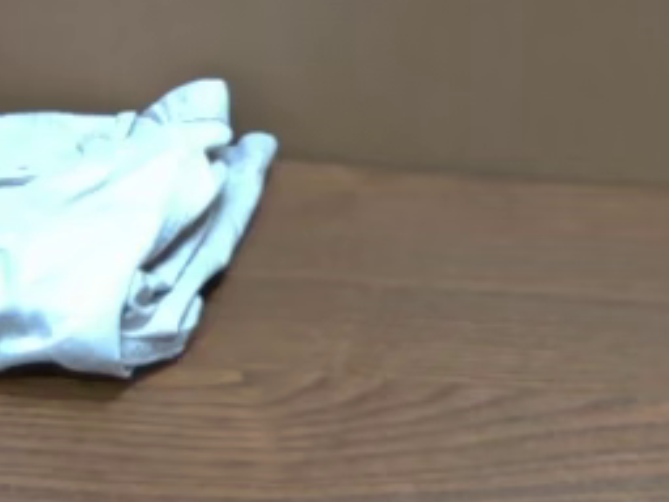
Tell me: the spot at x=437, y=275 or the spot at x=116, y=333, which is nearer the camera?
the spot at x=116, y=333

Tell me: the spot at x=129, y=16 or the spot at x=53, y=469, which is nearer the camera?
the spot at x=53, y=469

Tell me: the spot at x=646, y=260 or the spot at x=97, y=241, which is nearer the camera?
the spot at x=97, y=241

